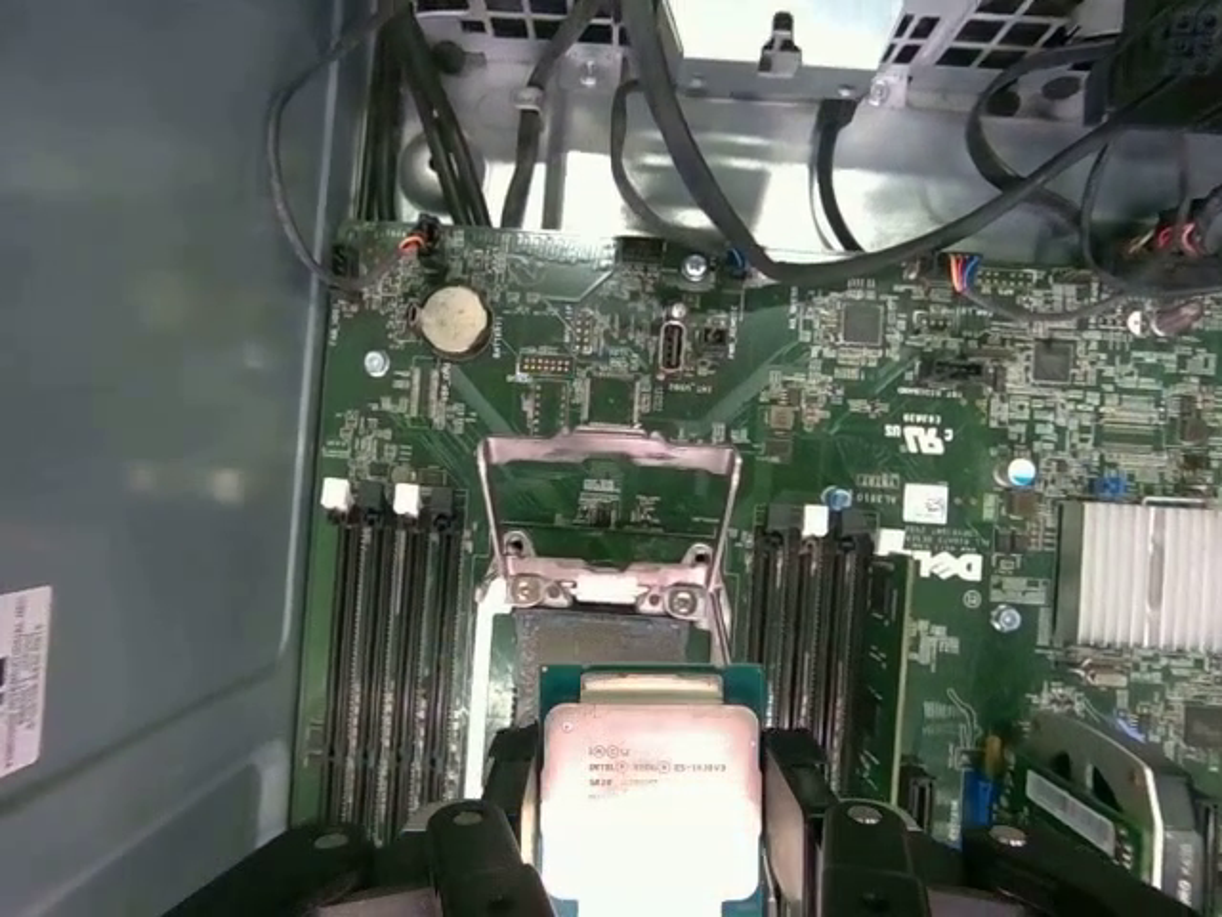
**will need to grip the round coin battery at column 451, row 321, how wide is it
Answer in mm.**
22 millimetres

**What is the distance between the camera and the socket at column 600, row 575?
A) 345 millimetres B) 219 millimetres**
B)

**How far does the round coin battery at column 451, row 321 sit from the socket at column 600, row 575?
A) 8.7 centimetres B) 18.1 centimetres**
A)

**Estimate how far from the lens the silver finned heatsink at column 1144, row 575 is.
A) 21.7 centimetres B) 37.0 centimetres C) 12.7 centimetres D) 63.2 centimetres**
A)

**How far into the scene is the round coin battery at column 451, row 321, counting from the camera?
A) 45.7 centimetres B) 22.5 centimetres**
B)

